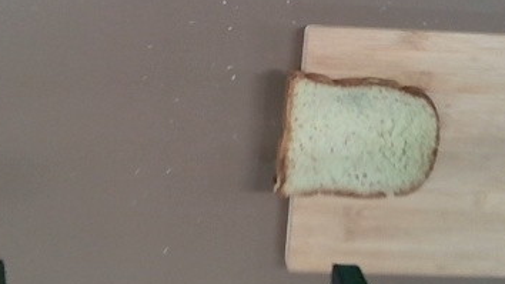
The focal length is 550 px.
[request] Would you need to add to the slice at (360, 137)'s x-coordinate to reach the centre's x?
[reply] no
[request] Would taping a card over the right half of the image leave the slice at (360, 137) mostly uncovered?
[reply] no
